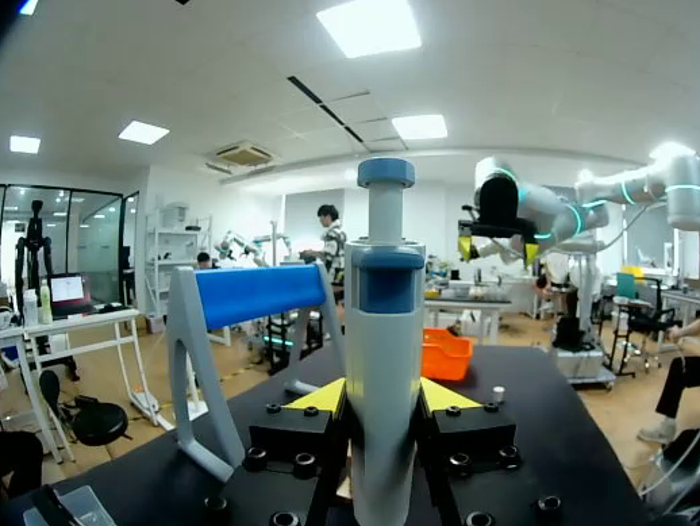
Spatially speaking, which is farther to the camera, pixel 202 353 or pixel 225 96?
pixel 225 96

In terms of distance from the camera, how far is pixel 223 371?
234.8cm

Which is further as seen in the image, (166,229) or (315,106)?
(166,229)

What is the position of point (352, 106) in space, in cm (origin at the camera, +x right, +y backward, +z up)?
(-1.4, -274.0, 167.2)

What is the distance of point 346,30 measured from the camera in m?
1.483

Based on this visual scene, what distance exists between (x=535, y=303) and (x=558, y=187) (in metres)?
2.322

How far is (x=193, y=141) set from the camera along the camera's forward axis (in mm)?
3269

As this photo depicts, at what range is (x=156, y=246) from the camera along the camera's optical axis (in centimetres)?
358.3

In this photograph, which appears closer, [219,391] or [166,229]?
[219,391]

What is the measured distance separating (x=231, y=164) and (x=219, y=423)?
16.061 feet

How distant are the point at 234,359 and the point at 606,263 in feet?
20.440

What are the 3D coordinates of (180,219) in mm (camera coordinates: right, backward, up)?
(-2839, -4151, 732)

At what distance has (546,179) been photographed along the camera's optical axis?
13.414 feet

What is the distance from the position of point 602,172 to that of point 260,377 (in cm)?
548.8

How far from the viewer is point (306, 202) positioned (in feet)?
20.552

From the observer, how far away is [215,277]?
313 millimetres

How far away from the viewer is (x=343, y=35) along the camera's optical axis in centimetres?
154.8
